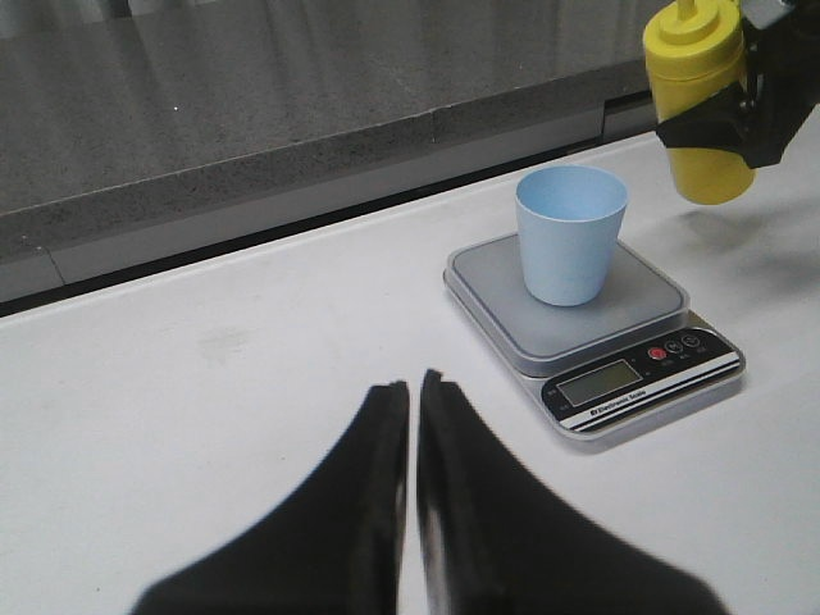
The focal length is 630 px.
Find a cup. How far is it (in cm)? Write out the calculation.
Location: (570, 208)
Opposite edges: (572, 165), (572, 305)
Apparent size = 305 - 165 = 140 px
Real size: about 10.0 cm
Distance from the camera = focal length * real size / apparent size = 630 * 10.0 / 140 = 45.0 cm
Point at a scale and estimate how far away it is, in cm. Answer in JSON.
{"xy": [616, 365], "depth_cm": 43.3}
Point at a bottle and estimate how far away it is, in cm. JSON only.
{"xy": [693, 39], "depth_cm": 41.5}
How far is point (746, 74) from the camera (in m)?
0.43
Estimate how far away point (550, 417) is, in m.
0.41
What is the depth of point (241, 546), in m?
0.06
